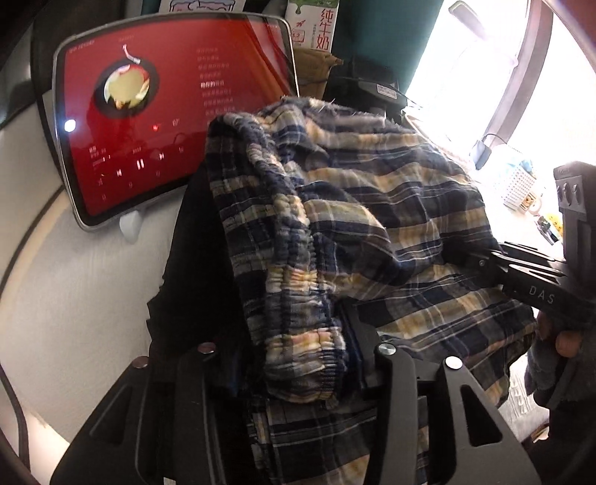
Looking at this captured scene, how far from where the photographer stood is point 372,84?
0.260 meters

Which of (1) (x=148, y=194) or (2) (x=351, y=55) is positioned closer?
(1) (x=148, y=194)

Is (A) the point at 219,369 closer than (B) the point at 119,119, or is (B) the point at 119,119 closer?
(A) the point at 219,369

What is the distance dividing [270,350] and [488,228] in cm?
17.9

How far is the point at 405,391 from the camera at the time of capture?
0.162 ft

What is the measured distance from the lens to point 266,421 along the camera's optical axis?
7.3 centimetres

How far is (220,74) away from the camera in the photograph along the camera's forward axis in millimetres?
151

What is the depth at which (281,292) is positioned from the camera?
77 mm

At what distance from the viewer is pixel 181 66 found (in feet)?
0.412

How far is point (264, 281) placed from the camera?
3.27 inches

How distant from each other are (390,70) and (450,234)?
0.328m

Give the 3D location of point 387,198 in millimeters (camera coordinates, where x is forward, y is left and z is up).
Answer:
(130, -56, 29)

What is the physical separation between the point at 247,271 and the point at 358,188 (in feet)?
0.249

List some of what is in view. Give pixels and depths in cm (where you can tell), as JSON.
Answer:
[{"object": "dark cloth", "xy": [201, 269]}, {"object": "milk carton", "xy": [317, 26]}, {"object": "tablet", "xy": [160, 111], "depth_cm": 13.3}]

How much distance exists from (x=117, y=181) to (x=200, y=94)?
98 millimetres

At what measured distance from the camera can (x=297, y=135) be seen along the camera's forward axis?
0.345 feet

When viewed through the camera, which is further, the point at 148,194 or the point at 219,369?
the point at 148,194

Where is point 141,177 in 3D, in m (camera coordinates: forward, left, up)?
(0.142, 0.118, 0.053)
